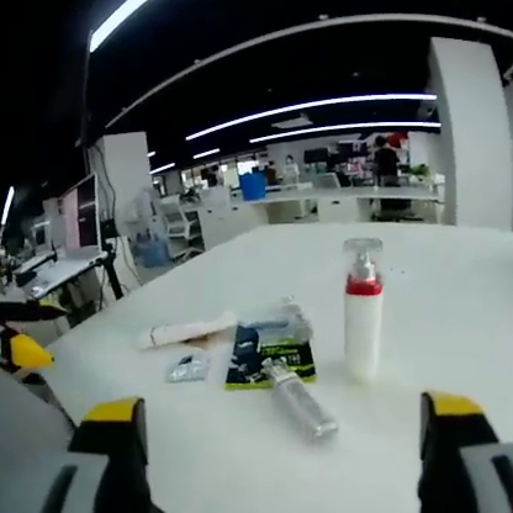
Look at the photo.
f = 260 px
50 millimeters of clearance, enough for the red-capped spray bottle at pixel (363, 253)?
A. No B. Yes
B. Yes
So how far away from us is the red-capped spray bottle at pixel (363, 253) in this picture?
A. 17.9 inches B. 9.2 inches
B. 9.2 inches
